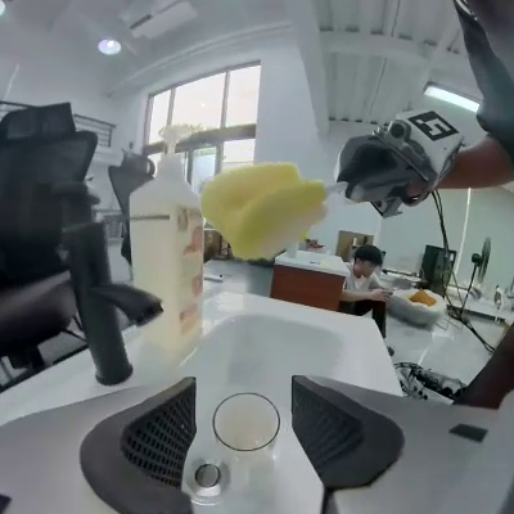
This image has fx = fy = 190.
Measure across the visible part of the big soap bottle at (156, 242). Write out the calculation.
Actual span ≈ 9.5 cm
Opposite edges: (131, 242), (202, 242)
Span in pixels = 202 − 131 = 71 px
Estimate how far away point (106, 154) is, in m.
4.216
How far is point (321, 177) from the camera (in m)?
3.027
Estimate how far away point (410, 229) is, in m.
2.677
